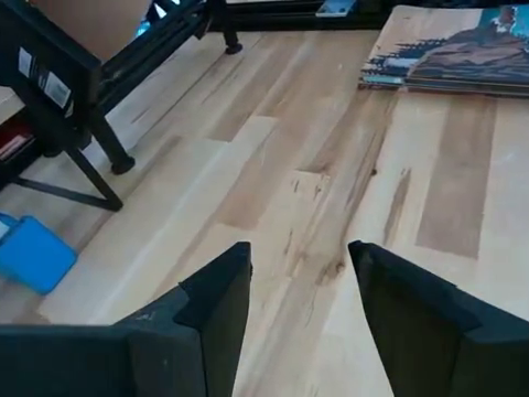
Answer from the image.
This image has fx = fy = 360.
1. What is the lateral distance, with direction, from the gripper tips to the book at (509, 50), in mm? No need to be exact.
right: 244 millimeters
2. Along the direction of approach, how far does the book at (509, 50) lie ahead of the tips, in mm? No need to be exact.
roughly 308 millimeters
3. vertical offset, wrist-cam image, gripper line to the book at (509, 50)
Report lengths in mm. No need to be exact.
up: 78 millimeters
